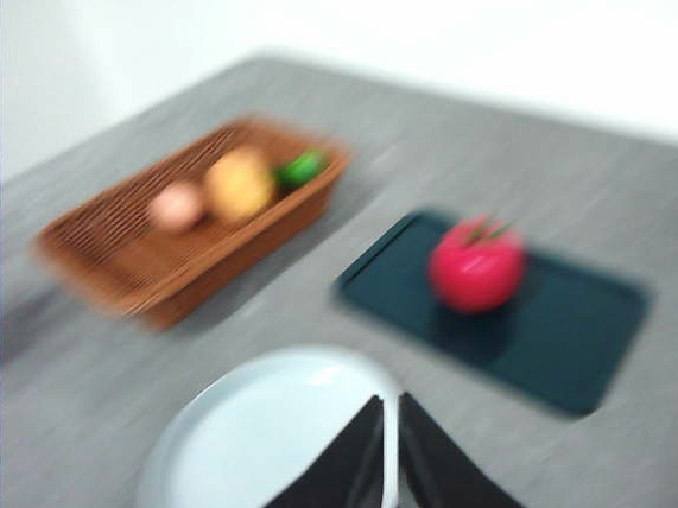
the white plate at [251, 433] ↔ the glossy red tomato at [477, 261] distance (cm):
22.8
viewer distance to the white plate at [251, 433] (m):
0.417
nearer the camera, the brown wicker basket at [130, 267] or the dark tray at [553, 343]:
dark tray
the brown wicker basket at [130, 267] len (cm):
30.0
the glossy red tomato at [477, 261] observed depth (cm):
44.8
